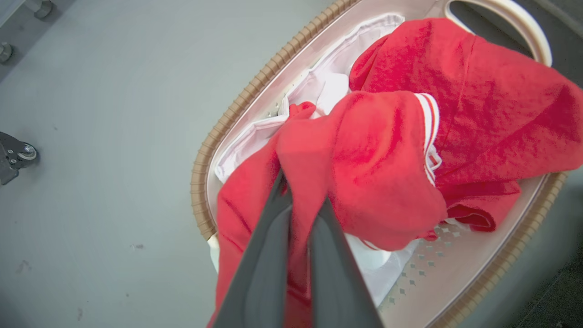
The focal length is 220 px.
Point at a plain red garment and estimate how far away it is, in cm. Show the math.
Position in the image: (511, 131)
Endpoints: (412, 21), (533, 176)
Apparent span = sqrt((533 - 412)^2 + (176 - 21)^2) = 197 px
Actual span ≈ 15.6 cm
Depth = focal length * actual span / apparent span = 220 * 15.6 / 197 = 17.4 cm
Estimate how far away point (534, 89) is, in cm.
14.4
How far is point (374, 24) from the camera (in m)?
0.221
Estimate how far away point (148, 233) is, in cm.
31.3
